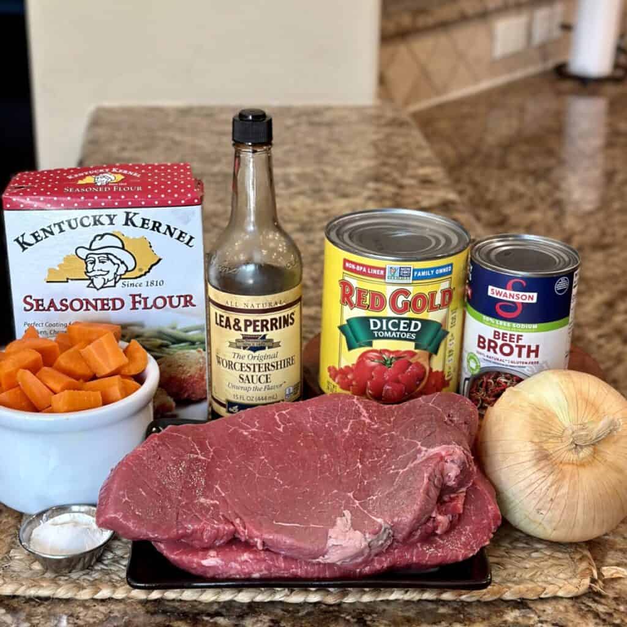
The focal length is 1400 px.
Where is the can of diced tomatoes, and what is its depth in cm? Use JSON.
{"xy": [392, 305], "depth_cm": 93.9}
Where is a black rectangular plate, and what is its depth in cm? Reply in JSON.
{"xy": [176, 578], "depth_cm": 85.5}
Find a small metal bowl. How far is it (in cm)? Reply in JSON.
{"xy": [60, 559], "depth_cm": 86.5}
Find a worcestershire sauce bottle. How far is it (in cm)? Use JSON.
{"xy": [255, 285], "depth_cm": 97.1}
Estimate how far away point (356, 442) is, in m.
0.893
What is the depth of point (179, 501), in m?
0.853
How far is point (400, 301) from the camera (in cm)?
93.9
